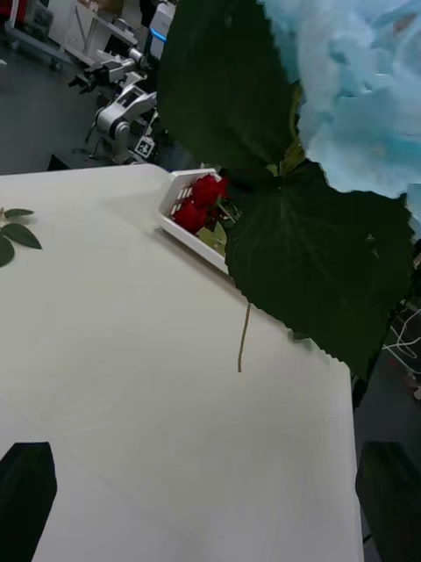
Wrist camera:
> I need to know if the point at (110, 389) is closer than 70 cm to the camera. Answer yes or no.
Yes
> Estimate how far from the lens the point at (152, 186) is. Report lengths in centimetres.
It's 93.0 cm away.
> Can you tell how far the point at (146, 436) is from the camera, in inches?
Looks like 13.7 in.
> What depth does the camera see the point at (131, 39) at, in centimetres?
Close to 540.8 cm.
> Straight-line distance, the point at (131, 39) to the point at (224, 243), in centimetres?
Around 610.7 cm, point to point.
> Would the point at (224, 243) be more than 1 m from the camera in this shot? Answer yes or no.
No
